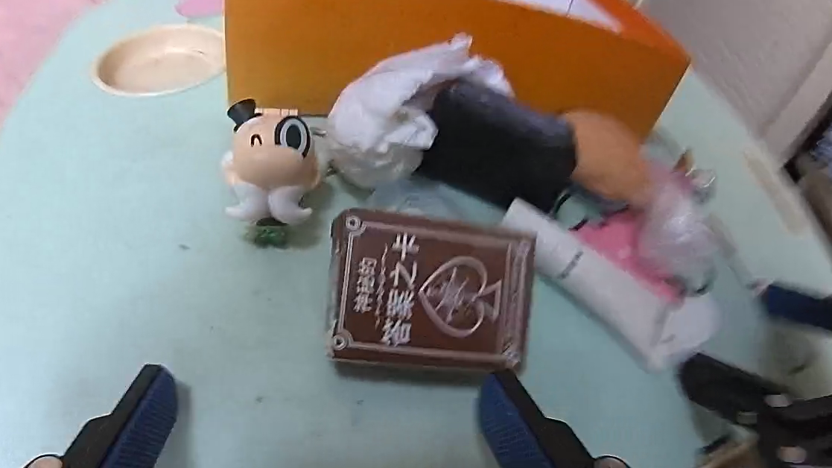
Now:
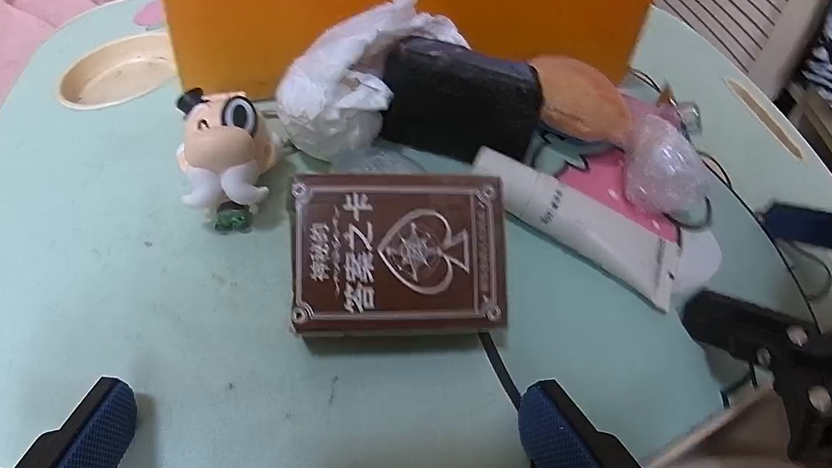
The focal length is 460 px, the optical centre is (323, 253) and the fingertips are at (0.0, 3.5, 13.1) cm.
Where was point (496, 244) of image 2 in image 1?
[524, 297]
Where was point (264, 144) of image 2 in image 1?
[312, 165]
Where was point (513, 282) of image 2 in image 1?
[532, 331]
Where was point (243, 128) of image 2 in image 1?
[296, 149]
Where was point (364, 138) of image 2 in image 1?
[405, 172]
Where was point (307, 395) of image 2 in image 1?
[332, 415]
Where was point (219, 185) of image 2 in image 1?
[266, 201]
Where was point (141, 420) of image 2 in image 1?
[178, 417]
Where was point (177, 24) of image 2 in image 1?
[234, 31]
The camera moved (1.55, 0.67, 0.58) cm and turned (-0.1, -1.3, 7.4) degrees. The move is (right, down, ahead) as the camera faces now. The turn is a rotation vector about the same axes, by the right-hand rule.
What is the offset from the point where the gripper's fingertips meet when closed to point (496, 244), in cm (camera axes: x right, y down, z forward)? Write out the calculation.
Match in image 1: (524, 297)
Lens distortion: too large to triangulate
Depth ≈ 11.1 cm
Right of the camera ≈ 4.4 cm
Down from the camera ≈ -0.2 cm
From the fingertips = (right, down, depth) − fingertips = (4.4, -0.2, 11.1) − (0.0, 3.5, 13.1) = (4.4, -3.7, -2.0) cm
Between the fingers? no
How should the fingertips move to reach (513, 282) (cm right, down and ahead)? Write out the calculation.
Match in image 1: (532, 331)
Lens distortion: too large to triangulate
Depth ≈ 13.7 cm
Right of the camera ≈ 6.0 cm
Down from the camera ≈ 0.9 cm
From the fingertips = (right, down, depth) − fingertips = (6.0, 0.9, 13.7) − (0.0, 3.5, 13.1) = (6.0, -2.6, 0.6) cm
Between the fingers? no
